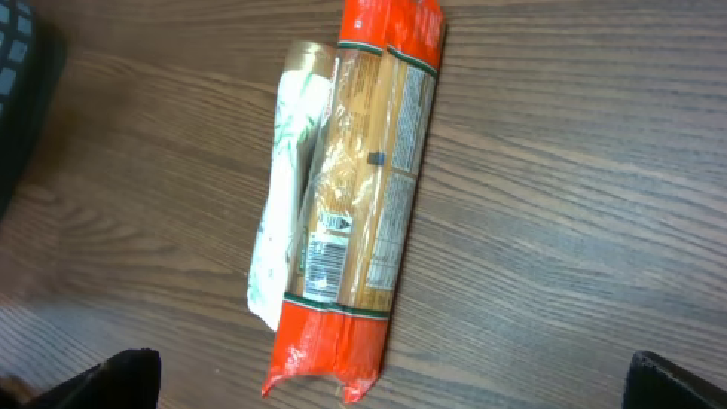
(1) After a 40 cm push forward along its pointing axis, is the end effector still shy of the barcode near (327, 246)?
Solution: Nope
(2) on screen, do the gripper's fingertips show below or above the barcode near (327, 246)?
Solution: Below
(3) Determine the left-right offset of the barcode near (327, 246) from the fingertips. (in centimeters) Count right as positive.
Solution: -4.1
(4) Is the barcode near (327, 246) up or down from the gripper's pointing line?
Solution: down
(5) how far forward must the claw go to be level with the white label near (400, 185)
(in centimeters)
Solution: 24.7
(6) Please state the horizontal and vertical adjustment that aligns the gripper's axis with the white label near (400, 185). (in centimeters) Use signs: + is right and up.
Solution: +0.7, -6.3
